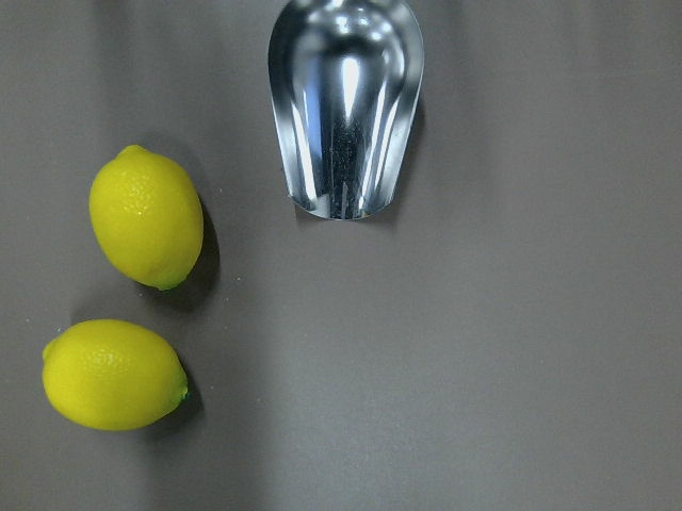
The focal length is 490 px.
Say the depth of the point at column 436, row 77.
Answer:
~347 millimetres
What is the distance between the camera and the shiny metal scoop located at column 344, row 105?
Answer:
~318 millimetres
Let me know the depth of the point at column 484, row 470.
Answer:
~356 millimetres
